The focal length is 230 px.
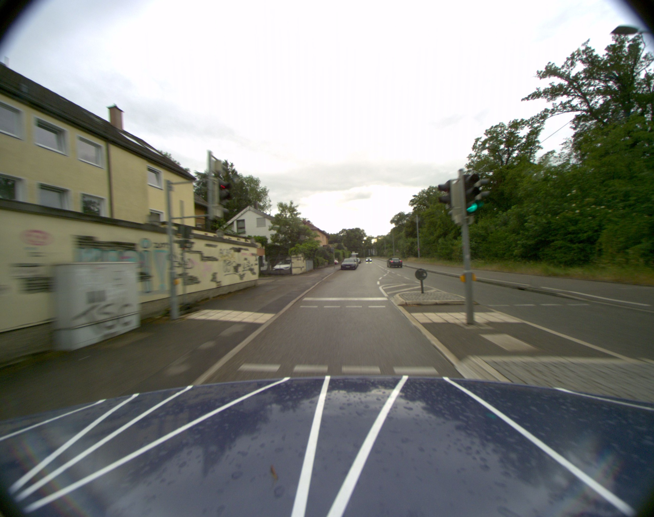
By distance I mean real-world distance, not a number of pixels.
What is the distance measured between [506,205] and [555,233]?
15318 mm

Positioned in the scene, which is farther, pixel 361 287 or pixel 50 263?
pixel 361 287

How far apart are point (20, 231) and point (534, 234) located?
836 inches

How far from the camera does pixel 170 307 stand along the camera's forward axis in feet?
20.4

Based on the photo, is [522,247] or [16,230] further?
[522,247]

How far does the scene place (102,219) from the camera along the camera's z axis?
37.7 feet

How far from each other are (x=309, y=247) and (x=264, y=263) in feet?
18.3

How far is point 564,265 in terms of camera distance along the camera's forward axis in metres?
13.2

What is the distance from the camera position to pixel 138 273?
5.40 m

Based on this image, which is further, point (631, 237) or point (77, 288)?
point (631, 237)

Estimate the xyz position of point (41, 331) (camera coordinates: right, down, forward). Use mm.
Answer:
(-4607, 1130, 3682)

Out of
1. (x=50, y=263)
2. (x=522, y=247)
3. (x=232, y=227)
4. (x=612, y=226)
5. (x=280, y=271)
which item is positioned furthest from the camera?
(x=232, y=227)

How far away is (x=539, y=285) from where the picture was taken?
10318 mm

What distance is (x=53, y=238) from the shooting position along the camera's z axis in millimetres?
3912

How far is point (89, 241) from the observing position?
4442mm

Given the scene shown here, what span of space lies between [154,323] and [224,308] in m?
1.84

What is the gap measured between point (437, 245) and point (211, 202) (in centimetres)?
4059

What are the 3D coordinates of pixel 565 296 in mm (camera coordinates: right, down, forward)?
(8203, 1213, 7950)

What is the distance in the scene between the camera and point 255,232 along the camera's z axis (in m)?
34.2

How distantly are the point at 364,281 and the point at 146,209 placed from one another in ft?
46.5

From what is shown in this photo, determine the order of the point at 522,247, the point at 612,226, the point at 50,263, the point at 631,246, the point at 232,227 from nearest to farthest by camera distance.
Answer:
1. the point at 50,263
2. the point at 631,246
3. the point at 612,226
4. the point at 522,247
5. the point at 232,227

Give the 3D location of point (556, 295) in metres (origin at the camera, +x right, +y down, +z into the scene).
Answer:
(8.20, 1.24, 8.24)

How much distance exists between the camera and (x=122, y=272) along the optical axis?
4.59 m
